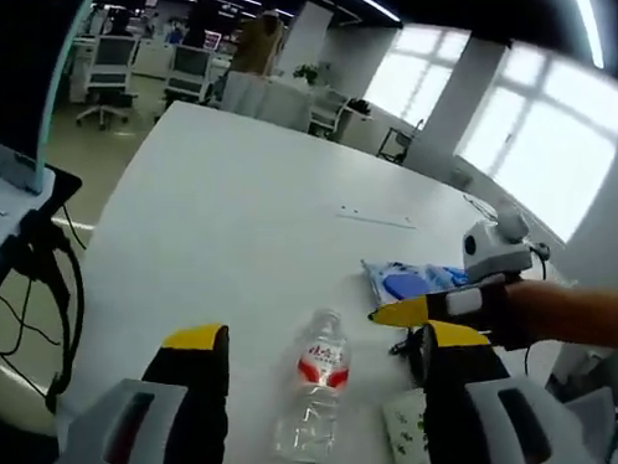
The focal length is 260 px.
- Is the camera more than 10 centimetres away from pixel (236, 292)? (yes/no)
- Yes
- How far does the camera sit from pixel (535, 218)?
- 180 centimetres
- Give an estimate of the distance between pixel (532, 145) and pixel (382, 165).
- 211 centimetres
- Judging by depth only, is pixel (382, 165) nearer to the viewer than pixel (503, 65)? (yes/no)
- Yes
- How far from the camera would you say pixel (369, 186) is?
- 82 centimetres
